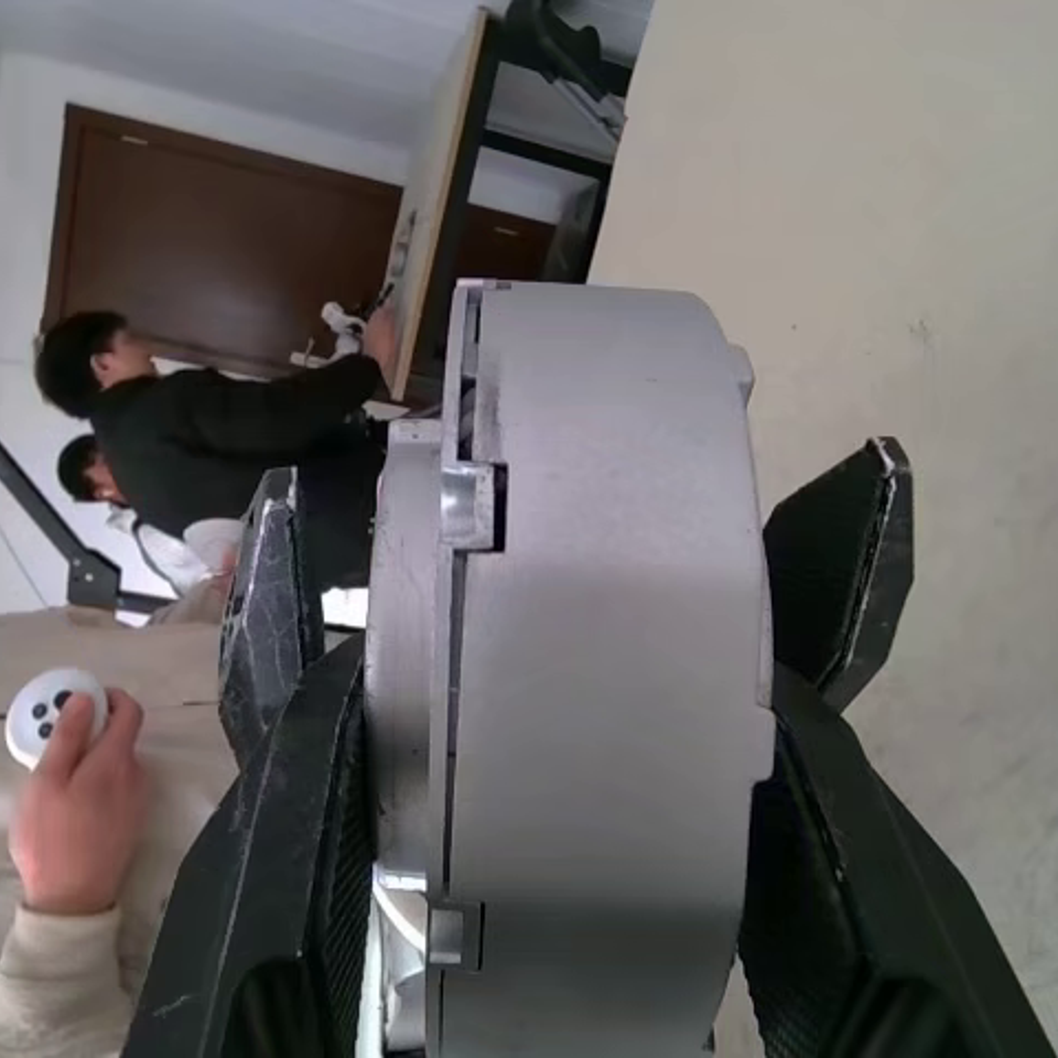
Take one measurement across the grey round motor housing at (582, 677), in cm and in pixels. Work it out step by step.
Physical size ≈ 2.6 cm
Edges: (435, 660), (770, 700)
Apparent size = √((770 - 435)² + (700 - 660)²) = 337 px
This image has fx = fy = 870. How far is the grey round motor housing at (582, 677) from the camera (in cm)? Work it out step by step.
Distance from the camera = focal length × physical size / apparent size = 870 × 2.6 / 337 = 6.7 cm
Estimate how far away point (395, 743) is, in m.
0.08
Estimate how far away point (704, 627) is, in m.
0.07
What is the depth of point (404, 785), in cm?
7.7
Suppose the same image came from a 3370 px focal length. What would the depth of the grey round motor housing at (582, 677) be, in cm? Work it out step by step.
Distance from the camera = focal length × physical size / apparent size = 3370 × 2.6 / 337 = 26.0 cm
